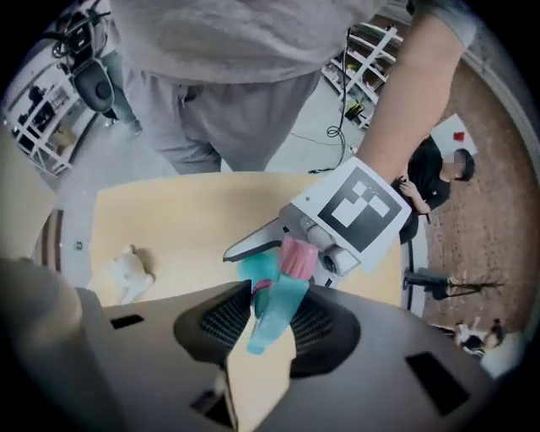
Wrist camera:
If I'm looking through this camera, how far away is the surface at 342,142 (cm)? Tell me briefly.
The surface at 342,142 is at a depth of 174.0 centimetres.
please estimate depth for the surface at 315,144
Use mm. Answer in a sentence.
Seen from the camera, the surface at 315,144 lies at a depth of 1723 millimetres.
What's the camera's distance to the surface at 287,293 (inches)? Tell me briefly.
The surface at 287,293 sits 2.9 inches from the camera.
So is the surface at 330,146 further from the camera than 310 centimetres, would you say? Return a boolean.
False
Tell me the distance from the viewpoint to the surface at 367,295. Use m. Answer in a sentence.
The distance between the lens and the surface at 367,295 is 0.318 metres.
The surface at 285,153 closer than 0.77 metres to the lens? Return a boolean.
False
